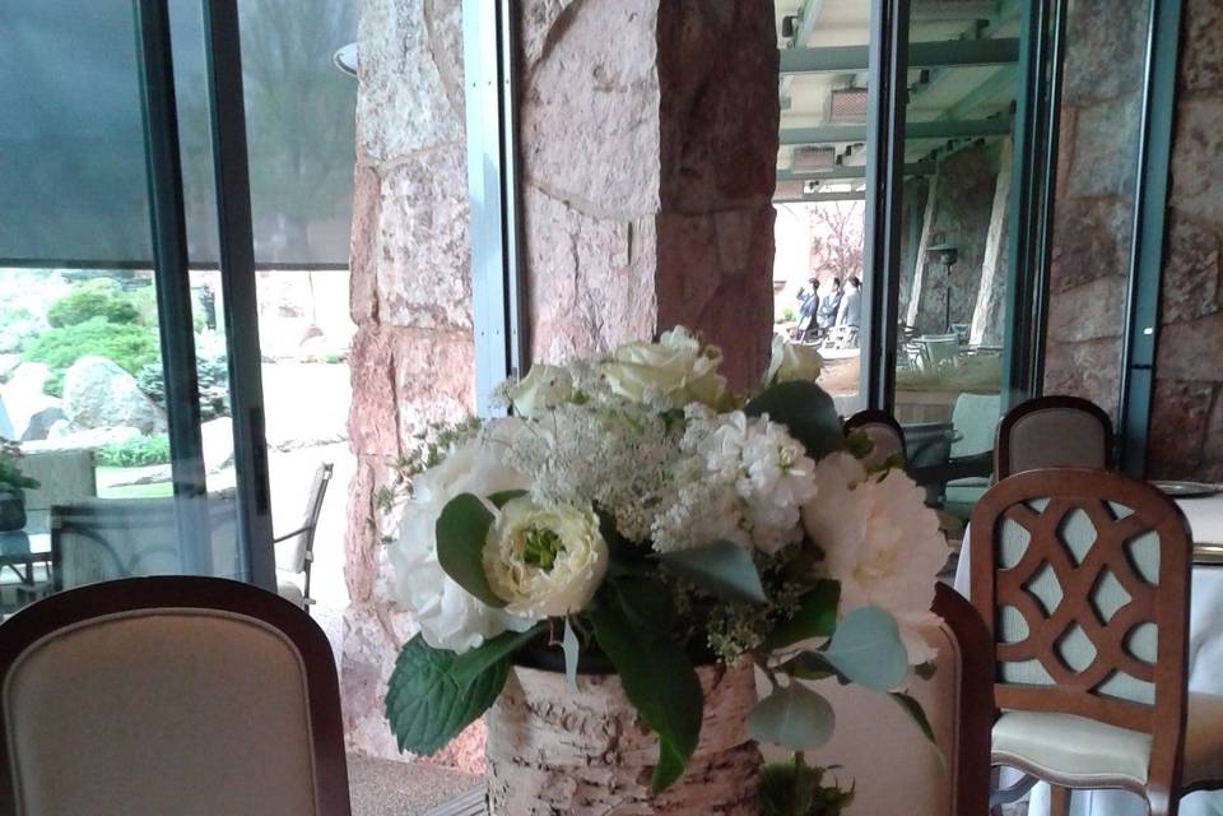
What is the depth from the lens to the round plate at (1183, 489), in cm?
248.9
